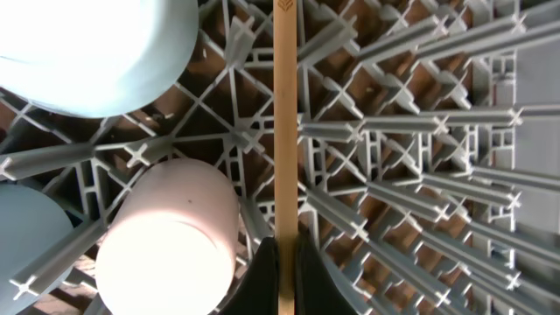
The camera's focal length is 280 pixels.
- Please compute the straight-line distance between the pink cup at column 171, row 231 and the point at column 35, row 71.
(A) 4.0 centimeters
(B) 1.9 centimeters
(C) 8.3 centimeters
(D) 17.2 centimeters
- C
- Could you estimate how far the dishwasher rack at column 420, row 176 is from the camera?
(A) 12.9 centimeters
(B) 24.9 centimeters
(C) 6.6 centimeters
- B
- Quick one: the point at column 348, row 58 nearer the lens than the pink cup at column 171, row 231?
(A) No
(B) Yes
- A
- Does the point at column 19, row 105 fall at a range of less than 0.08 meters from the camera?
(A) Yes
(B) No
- B
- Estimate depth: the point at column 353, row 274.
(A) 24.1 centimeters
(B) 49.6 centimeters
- A
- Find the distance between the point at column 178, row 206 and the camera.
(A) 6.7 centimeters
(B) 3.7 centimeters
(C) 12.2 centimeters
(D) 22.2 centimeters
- C
